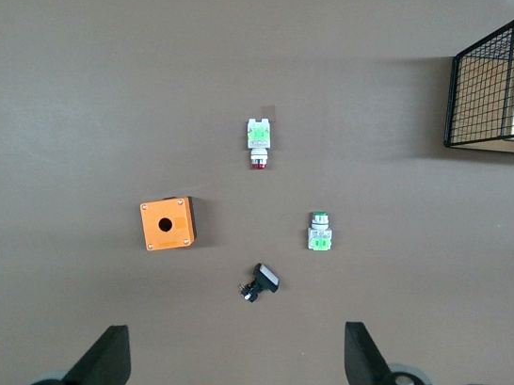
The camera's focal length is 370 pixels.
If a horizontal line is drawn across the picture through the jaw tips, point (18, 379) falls below it.
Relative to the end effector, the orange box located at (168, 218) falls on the left.
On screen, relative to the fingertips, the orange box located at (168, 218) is higher.
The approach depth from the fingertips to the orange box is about 414 mm.
